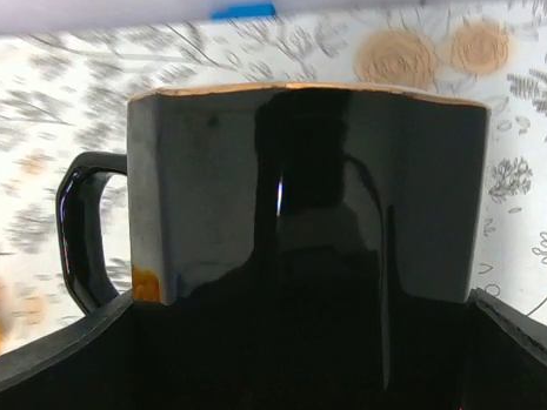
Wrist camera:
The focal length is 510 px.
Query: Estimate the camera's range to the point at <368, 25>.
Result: Roughly 255 mm from the viewpoint.
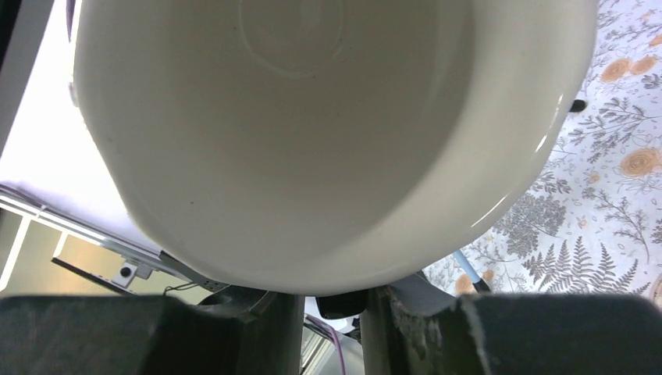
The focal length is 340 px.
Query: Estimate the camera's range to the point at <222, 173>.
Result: Roughly 88 mm from the viewpoint.
